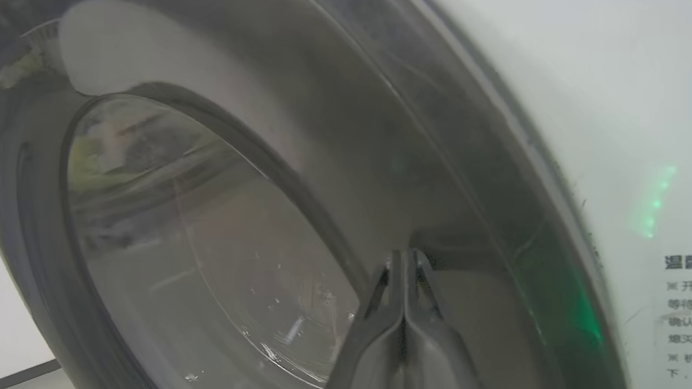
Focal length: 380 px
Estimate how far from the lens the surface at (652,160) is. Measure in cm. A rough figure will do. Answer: 8 centimetres
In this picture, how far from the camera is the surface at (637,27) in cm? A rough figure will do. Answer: 8 centimetres
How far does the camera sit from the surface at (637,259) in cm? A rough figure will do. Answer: 9 centimetres
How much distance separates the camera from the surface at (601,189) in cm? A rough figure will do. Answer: 9 centimetres
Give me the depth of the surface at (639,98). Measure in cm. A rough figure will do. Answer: 8 centimetres
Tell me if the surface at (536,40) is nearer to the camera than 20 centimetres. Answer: yes
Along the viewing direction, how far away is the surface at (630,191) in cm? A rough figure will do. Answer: 8 centimetres
